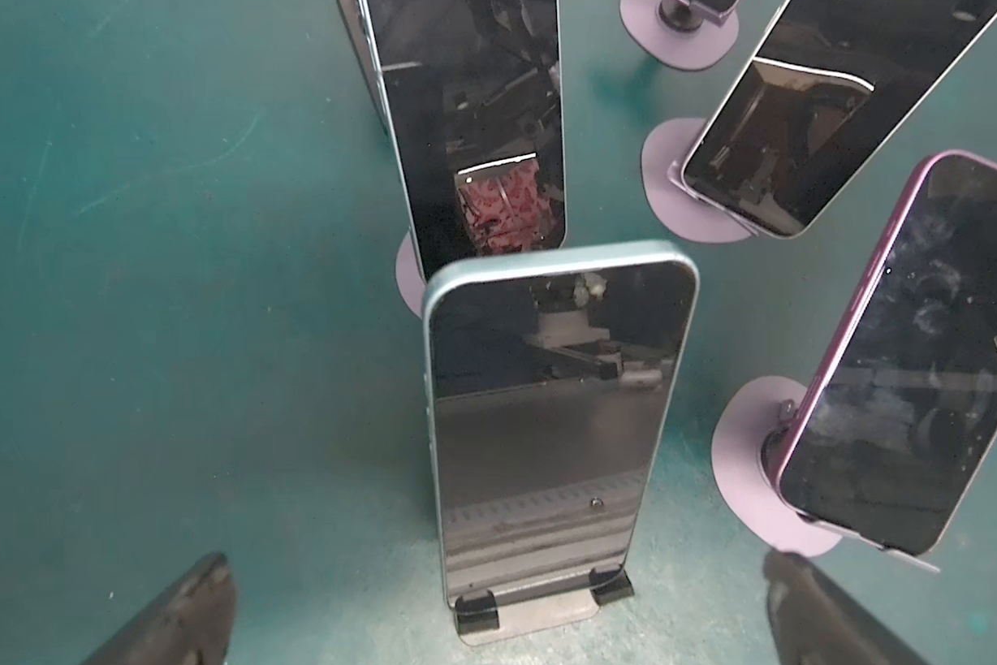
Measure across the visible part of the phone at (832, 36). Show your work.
Actual span ≈ 7.0 cm
Edges: (783, 4), (923, 96)
Span in the image = √((923 − 783)² + (96 − 4)²) = 168 px
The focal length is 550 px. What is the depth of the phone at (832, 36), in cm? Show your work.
Distance from the camera = focal length × actual span / span in the image = 550 × 7.0 / 168 = 22.9 cm
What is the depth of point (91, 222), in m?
0.290
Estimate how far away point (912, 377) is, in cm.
21.5
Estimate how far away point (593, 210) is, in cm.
33.1
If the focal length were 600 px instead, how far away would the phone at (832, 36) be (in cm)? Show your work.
Distance from the camera = focal length × actual span / span in the image = 600 × 7.0 / 168 = 25.0 cm
